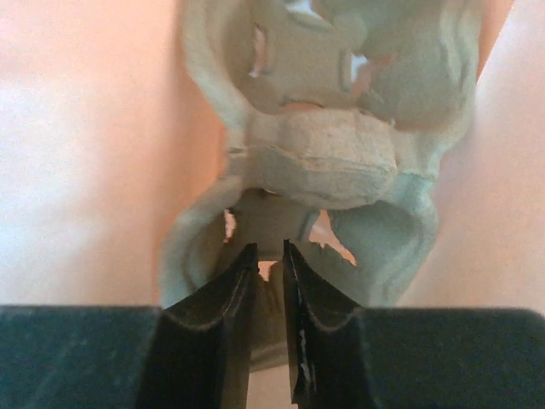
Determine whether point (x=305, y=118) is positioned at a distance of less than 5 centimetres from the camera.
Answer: Nope.
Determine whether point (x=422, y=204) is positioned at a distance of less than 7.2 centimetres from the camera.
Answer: Nope.
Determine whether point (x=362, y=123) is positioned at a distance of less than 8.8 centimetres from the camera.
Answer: Nope.
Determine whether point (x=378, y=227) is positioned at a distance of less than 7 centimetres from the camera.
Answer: Nope.
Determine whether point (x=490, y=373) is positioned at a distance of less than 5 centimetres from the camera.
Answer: Yep.
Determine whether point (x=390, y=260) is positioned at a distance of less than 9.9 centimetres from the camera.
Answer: Nope.
